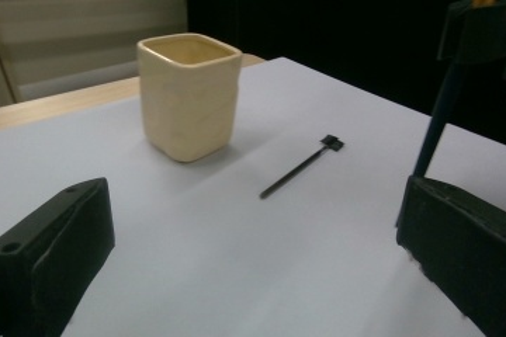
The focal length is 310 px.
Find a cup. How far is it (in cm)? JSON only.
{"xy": [189, 94], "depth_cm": 27.3}
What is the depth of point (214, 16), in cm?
133.7
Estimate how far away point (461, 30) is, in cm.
13.2
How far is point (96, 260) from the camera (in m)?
0.079
